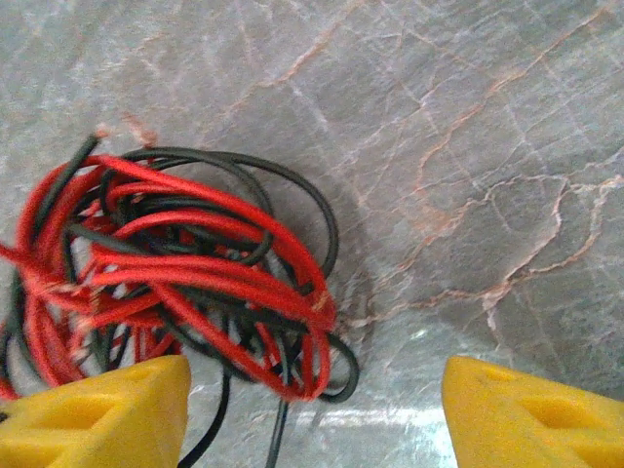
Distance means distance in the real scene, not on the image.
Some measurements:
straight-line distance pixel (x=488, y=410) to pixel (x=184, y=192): 3.6 in
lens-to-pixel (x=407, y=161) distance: 4.6 in
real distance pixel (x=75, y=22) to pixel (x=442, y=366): 8.7 in
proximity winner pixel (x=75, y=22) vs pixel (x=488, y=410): pixel (x=488, y=410)
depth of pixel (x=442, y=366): 4.6 in
